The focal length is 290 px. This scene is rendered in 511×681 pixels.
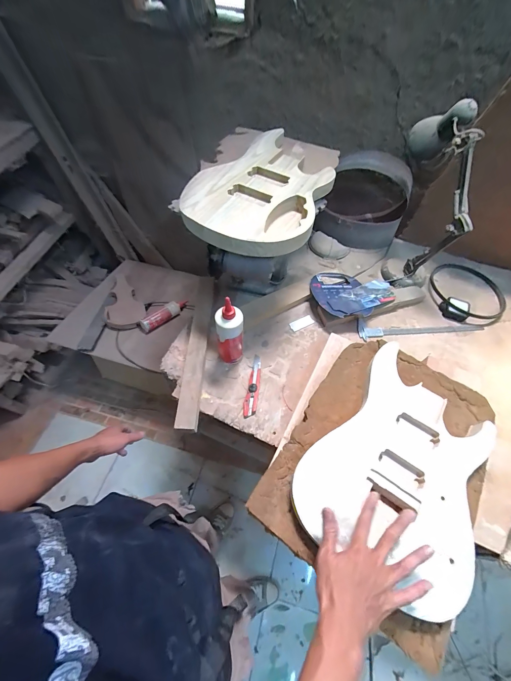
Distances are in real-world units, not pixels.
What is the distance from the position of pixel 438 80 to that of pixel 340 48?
11.27 inches

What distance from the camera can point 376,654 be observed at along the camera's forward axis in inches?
39.02

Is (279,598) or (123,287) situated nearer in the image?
(279,598)

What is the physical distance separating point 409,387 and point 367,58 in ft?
3.127

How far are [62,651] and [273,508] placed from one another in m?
0.387

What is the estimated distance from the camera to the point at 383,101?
85.9 centimetres

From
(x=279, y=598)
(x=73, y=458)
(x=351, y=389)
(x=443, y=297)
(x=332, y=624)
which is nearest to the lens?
(x=332, y=624)

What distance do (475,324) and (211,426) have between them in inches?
38.79

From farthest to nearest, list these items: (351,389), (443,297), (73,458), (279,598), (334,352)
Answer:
(279,598) > (443,297) > (334,352) > (351,389) > (73,458)

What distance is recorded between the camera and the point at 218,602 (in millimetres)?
420

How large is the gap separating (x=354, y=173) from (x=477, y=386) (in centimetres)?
80.7

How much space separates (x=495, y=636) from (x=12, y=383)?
208.4 centimetres

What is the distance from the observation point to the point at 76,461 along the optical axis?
0.532 m

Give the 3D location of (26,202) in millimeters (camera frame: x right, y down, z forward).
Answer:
(-926, -560, 1155)

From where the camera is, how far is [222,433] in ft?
3.818

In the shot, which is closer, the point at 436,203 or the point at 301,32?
the point at 301,32

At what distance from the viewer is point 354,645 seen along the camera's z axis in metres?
0.331

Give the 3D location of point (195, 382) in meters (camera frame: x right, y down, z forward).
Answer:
(-0.154, 0.108, 0.733)

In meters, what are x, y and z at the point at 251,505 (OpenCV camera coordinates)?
(-0.007, 0.301, 0.523)

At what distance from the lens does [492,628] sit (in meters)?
1.021

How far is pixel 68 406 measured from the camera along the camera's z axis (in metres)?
1.386

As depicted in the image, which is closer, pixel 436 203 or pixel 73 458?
pixel 73 458

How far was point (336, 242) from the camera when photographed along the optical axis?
1039 mm
